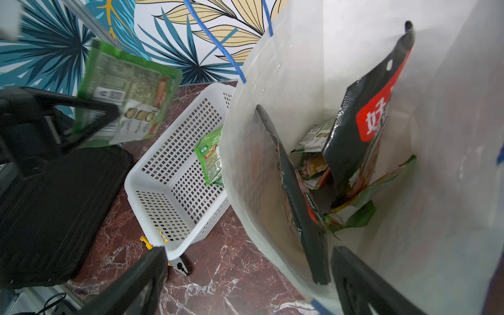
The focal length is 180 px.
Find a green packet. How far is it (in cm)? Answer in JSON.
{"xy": [125, 80], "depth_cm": 22.7}
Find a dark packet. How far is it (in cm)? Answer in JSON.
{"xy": [305, 219], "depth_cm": 13.7}
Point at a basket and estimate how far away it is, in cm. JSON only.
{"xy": [179, 208], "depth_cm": 46.7}
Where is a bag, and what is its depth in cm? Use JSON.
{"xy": [429, 242], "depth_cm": 13.4}
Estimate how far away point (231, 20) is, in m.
0.506
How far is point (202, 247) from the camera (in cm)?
40.7
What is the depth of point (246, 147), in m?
0.227
